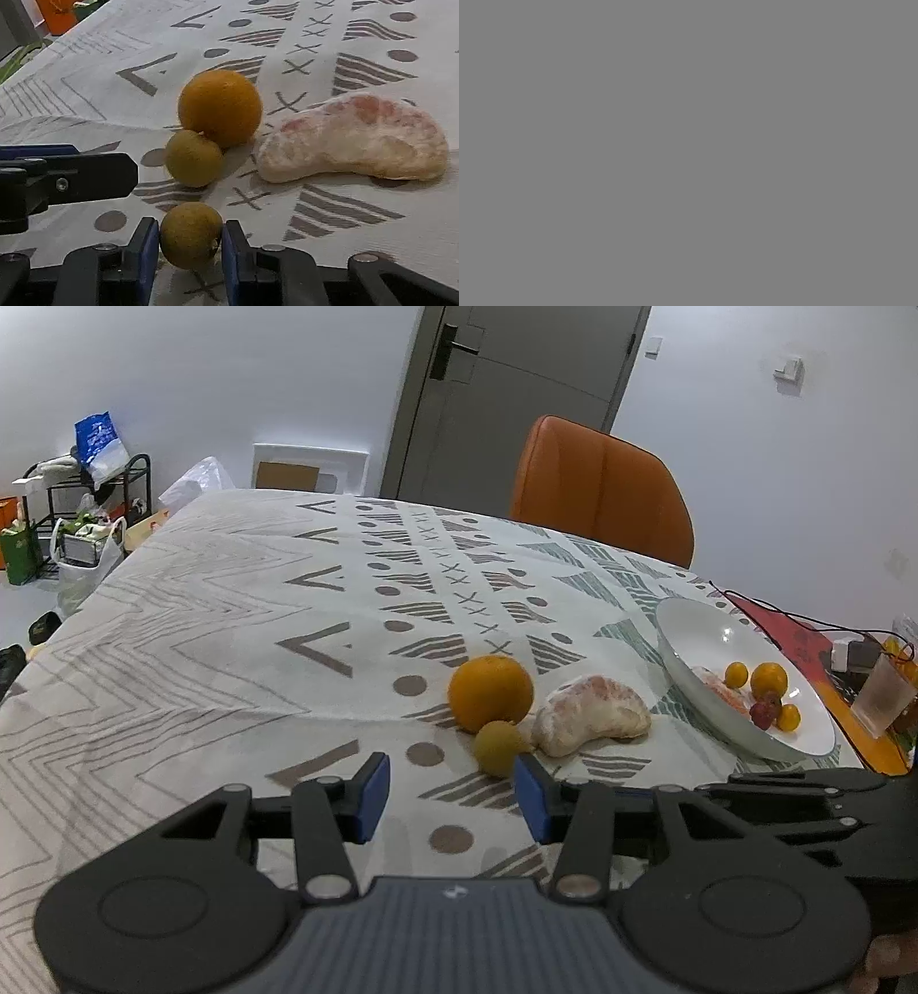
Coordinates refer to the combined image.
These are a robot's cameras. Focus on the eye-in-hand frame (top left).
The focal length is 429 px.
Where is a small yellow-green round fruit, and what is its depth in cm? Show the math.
Pixel: (191, 234)
Edges: (181, 268), (198, 202)
Span in the image = √((198 − 181)² + (268 − 202)²) = 68 px
Actual span ≈ 2.2 cm
Depth = focal length × actual span ÷ span in the image = 429 × 2.2 ÷ 68 = 13.9 cm
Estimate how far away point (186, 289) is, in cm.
16.5
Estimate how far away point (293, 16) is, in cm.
31.0
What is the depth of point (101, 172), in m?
0.149
